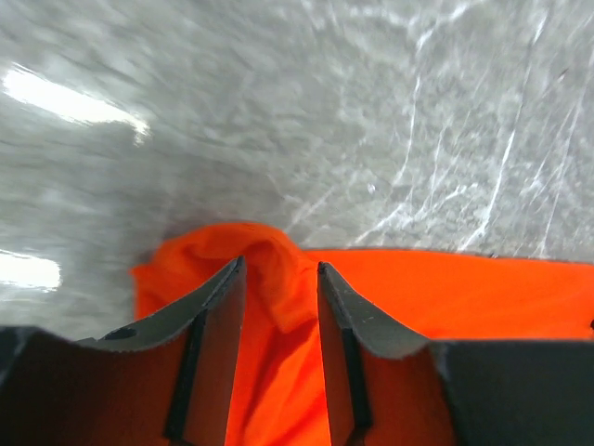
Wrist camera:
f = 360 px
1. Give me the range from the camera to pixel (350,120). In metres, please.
0.257 metres.
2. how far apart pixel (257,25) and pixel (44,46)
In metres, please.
They're about 0.112 metres apart.
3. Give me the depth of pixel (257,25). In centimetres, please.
Close to 21.5 centimetres.
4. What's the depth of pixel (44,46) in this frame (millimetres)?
It's roughly 172 millimetres from the lens.
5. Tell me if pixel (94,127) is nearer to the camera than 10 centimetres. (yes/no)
no
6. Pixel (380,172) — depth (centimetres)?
Depth: 27.9 centimetres.
